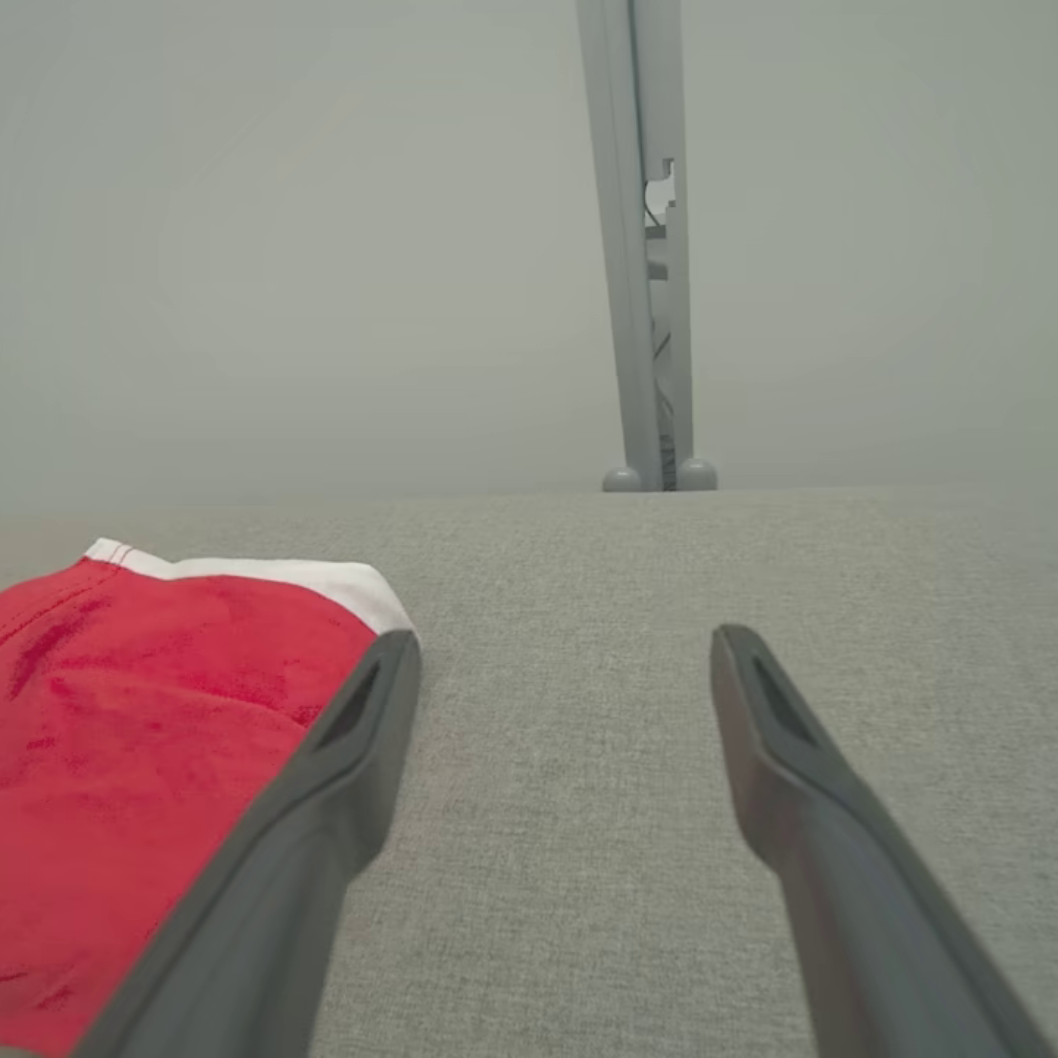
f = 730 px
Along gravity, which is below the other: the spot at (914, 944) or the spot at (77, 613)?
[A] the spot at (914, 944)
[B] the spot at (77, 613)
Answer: B
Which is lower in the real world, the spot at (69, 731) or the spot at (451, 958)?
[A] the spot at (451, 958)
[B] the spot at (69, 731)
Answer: A
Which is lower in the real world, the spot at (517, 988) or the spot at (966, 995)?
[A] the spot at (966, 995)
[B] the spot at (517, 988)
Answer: B
